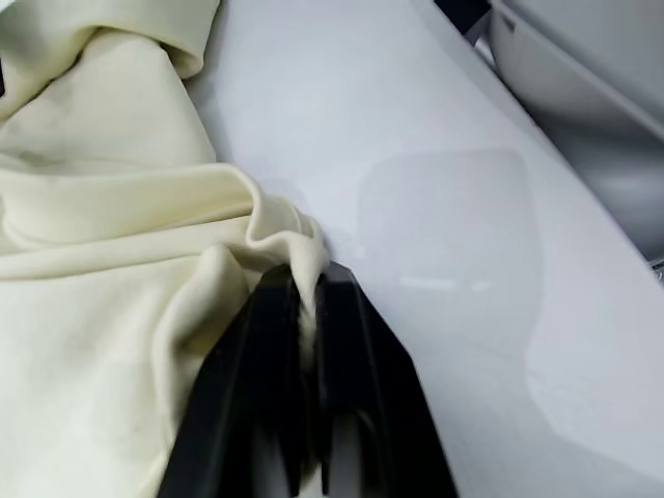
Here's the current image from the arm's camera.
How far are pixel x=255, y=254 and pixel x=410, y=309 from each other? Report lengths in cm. 4.7cm.
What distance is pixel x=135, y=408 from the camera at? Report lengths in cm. 7.2cm.
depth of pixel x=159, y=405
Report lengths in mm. 62mm.
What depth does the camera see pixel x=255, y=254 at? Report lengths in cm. 9.0cm.
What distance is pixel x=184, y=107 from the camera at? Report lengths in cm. 11.8cm.
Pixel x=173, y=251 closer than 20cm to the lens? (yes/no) Yes.
